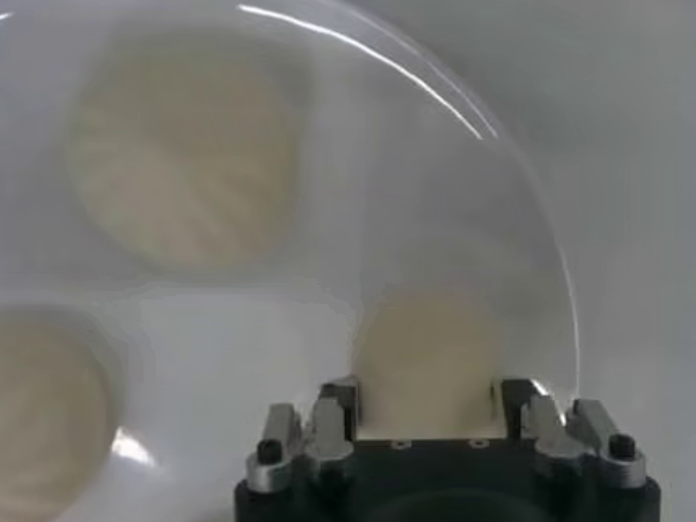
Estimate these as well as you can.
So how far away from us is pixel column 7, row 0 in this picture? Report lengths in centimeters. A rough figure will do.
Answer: 21 centimeters.
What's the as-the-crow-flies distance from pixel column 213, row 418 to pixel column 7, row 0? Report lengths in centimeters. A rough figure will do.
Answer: They're about 18 centimeters apart.
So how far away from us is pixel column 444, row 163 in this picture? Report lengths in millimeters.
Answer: Pixel column 444, row 163 sits about 231 millimeters away.
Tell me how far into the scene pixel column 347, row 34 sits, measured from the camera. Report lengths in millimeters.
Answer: It's 220 millimeters away.
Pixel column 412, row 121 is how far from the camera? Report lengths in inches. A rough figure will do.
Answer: About 9 inches.
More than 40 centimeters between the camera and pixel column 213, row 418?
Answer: no
